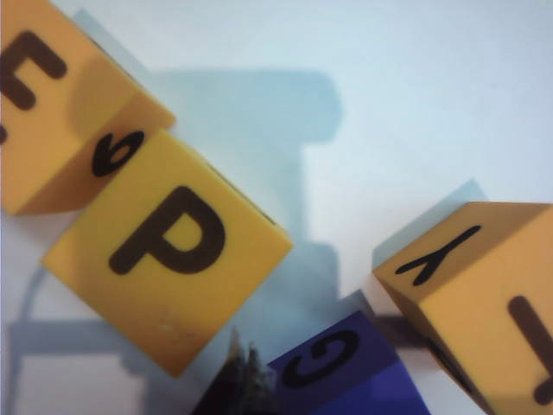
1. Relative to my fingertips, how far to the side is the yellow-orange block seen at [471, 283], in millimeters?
62 mm to the right.
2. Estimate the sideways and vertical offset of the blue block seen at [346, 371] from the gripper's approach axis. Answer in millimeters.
29 mm to the right / 25 mm down.
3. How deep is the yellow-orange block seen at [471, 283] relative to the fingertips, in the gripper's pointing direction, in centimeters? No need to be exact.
2 cm.
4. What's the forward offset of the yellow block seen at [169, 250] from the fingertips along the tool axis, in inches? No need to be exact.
1 in.
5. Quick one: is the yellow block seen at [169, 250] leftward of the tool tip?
Yes.
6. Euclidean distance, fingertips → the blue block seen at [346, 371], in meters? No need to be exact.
0.04 m.
